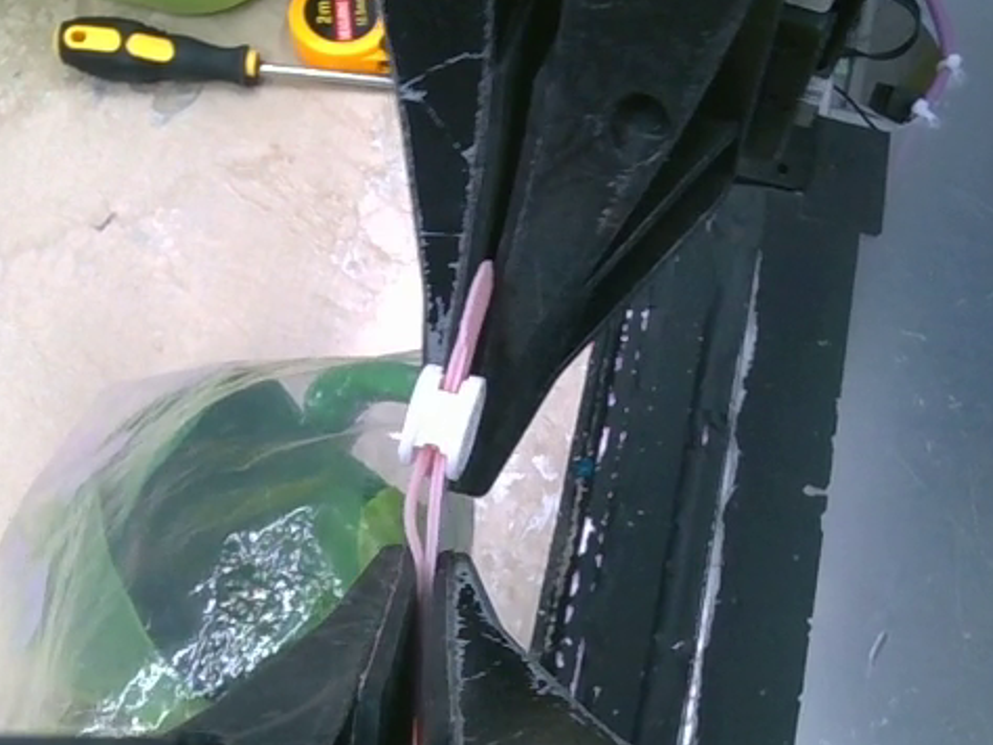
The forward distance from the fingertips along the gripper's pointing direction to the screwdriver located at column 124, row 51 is 364 millimeters.
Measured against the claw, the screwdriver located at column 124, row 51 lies left.
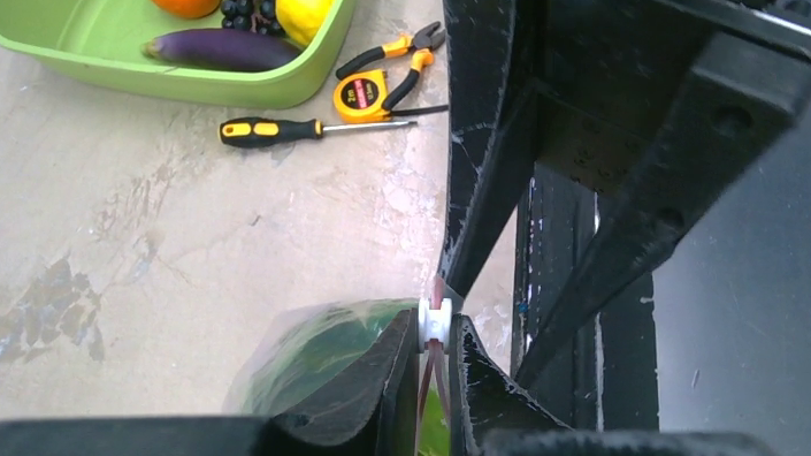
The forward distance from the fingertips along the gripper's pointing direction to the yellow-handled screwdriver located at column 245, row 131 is 328 millimeters.
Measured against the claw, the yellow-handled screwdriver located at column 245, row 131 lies left.
